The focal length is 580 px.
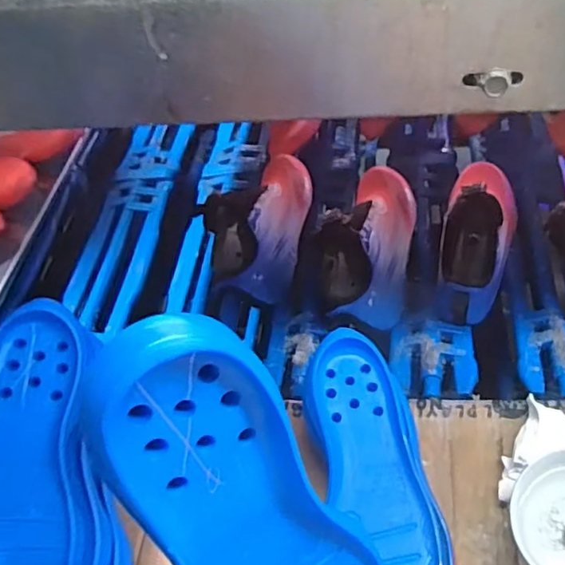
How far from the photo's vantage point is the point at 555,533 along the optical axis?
1.371 ft

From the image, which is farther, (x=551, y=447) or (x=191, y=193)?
(x=191, y=193)

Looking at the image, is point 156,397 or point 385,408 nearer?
point 156,397

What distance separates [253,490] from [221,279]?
423 mm

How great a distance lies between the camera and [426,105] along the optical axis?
33.7 cm

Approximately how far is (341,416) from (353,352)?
0.194 ft

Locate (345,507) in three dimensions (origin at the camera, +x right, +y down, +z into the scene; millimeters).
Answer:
(51, 174, 439)

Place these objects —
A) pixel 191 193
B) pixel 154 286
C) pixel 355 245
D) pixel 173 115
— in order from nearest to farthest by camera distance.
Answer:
pixel 173 115
pixel 355 245
pixel 154 286
pixel 191 193

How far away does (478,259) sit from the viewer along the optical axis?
0.594 metres

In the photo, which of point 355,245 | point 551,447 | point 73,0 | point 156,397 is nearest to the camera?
point 156,397

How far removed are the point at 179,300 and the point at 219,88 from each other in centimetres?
44.4

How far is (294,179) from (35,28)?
0.461m

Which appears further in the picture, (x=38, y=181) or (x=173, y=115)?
(x=38, y=181)

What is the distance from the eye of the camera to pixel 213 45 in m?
0.332

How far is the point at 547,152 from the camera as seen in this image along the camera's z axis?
2.449 ft

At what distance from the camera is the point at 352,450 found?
465 millimetres

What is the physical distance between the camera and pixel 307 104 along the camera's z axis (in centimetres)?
35.2

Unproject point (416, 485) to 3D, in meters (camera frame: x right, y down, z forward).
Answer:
(0.109, 0.164, 0.450)

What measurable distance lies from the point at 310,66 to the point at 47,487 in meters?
0.373

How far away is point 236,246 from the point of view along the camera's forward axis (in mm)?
696

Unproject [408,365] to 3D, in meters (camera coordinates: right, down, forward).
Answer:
(0.143, 0.092, 0.626)

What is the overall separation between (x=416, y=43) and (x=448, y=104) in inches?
1.67

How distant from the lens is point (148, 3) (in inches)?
12.53
